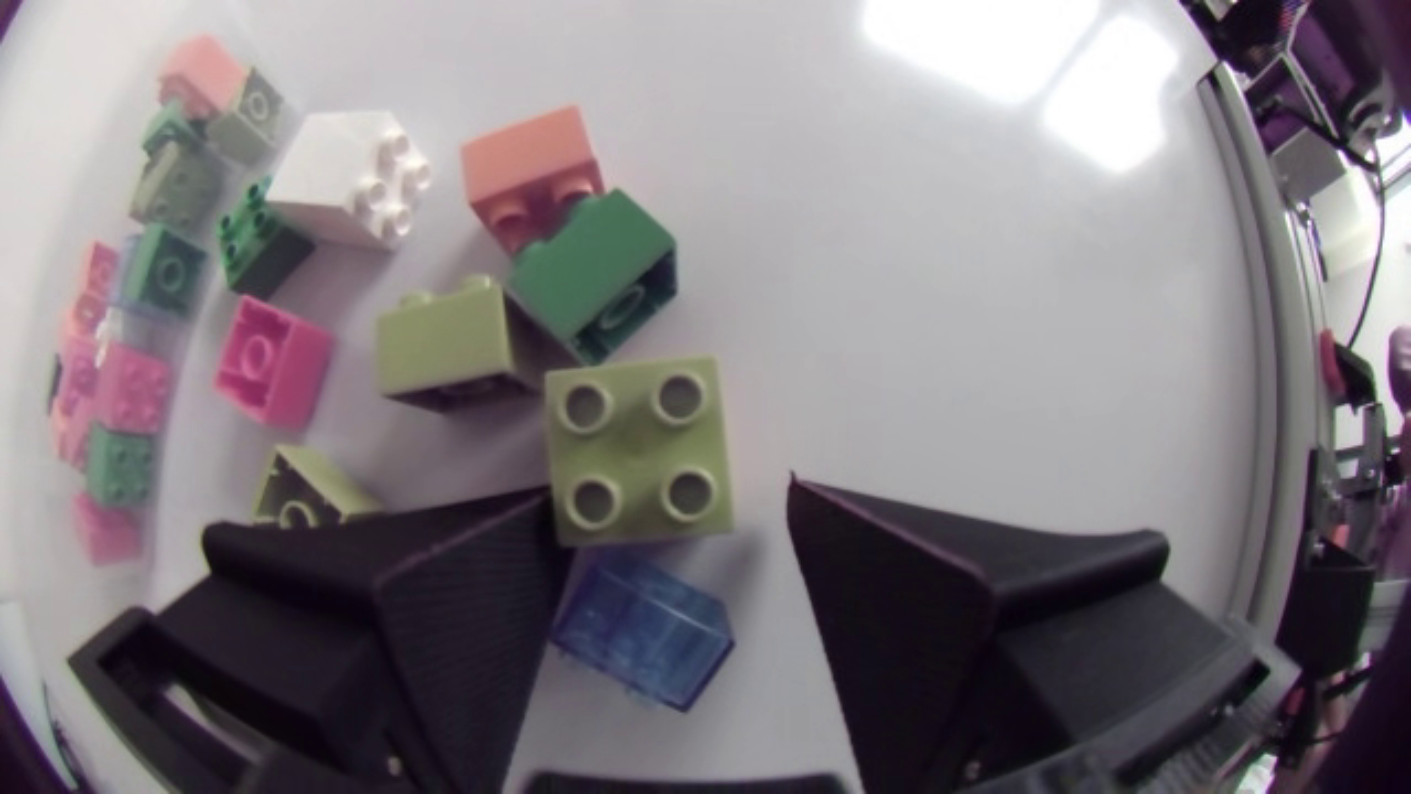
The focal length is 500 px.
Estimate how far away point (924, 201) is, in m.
0.136
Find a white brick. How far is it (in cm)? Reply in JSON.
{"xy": [362, 179], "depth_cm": 10.8}
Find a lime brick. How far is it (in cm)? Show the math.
Pixel: (636, 451)
Edge pixels: (631, 362), (645, 540)
Size in pixels = sqrt((645 - 631)**2 + (540 - 362)**2) = 179 px
Physical size ~ 3.0 cm
Distance from the camera = focal length * physical size / size in pixels = 500 * 3.0 / 179 = 8.4 cm
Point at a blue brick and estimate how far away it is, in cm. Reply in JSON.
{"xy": [640, 629], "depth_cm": 8.4}
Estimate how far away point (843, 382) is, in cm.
12.5
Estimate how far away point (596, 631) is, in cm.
8.4
